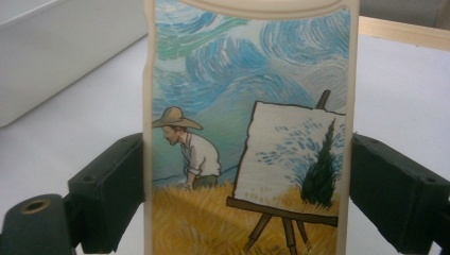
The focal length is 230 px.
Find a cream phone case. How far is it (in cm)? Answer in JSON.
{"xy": [248, 77], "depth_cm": 7.3}
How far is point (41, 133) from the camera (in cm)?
26.1
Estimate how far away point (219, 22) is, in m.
0.072
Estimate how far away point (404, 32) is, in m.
0.354
